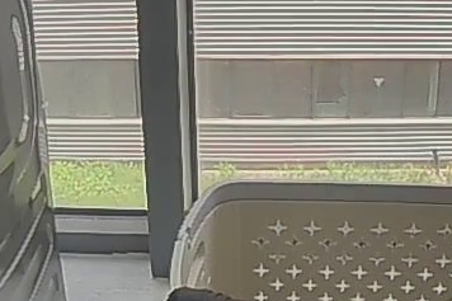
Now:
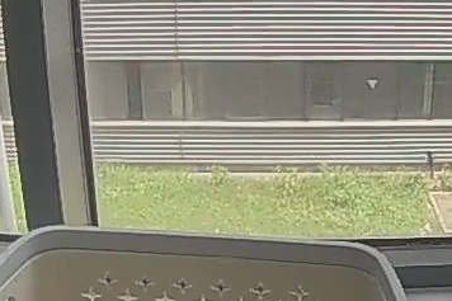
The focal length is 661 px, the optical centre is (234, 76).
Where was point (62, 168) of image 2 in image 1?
[183, 149]
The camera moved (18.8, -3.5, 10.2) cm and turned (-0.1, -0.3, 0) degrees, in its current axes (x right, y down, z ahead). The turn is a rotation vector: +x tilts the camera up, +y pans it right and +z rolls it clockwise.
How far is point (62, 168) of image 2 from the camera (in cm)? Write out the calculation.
Same point in image 1: (183, 149)
Lens distortion: small
Corrected for the turn = (183, 149) rotated by (0.1, 0.3, 0) degrees = (186, 148)
Parallax in x = 186 − 62 = 124 px
Pixels from centre = 186 − 234 = -48 px
Depth = (focal length × move right − pixels from centre × move ahead) ÷ parallax = (661 × 18.8 − (-48) × 10.2) ÷ 124 = (12426.8 − (-489.6)) ÷ 124 = 12916.4 ÷ 124 = 104.2 cm
